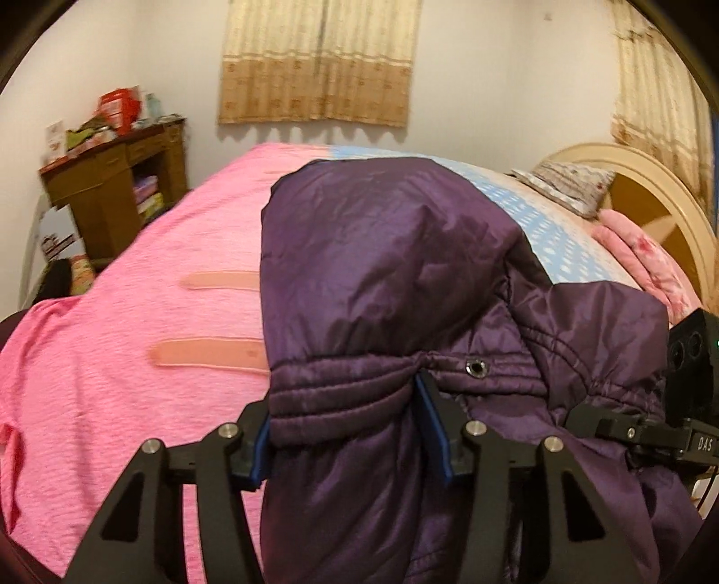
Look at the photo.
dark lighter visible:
No
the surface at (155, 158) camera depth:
127.4 centimetres
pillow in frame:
Yes
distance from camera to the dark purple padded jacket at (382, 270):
10.3 centimetres
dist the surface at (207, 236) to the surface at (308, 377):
36.0 centimetres
